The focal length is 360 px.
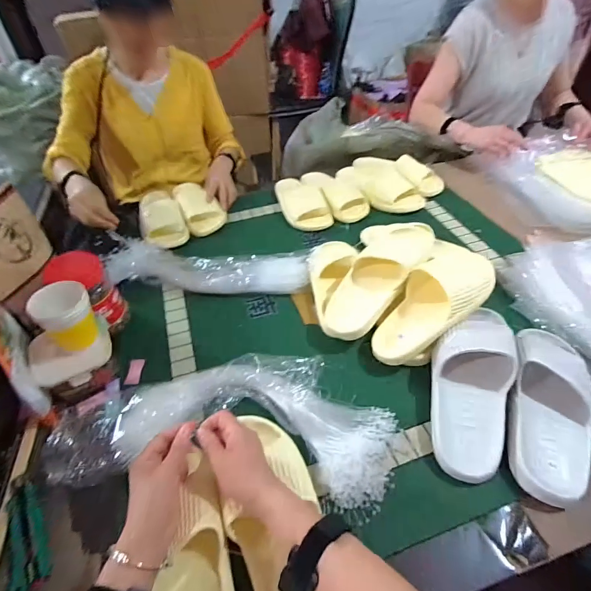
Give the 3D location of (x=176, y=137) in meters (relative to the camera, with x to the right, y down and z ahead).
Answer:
(-0.356, -0.470, 1.062)

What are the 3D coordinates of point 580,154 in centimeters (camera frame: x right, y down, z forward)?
(74.5, -36.9, 93.3)

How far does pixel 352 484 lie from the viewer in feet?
1.43

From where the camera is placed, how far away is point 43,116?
5.726ft

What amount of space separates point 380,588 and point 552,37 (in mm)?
1503

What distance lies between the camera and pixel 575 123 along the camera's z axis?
1100mm

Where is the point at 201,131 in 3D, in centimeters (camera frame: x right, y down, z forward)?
(-28.9, -50.6, 109.8)

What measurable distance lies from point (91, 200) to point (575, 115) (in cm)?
140.3

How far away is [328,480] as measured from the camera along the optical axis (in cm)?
44.7

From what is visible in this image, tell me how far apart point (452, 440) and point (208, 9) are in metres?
2.00

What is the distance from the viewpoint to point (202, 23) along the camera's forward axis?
1647 mm

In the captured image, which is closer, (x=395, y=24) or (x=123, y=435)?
(x=123, y=435)

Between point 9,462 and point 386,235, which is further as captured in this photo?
point 386,235

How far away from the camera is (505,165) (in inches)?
40.12

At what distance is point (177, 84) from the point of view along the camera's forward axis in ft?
3.32

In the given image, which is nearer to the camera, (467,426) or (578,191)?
(467,426)

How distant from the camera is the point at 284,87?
2446mm

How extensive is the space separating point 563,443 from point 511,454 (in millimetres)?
66

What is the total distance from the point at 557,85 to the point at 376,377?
4.279 feet

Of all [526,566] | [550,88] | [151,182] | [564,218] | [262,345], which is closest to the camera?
[526,566]

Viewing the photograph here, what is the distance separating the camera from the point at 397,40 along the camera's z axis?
2298 millimetres

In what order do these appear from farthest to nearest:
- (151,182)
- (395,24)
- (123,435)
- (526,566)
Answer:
(395,24) → (151,182) → (123,435) → (526,566)

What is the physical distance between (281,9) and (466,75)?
1724 millimetres
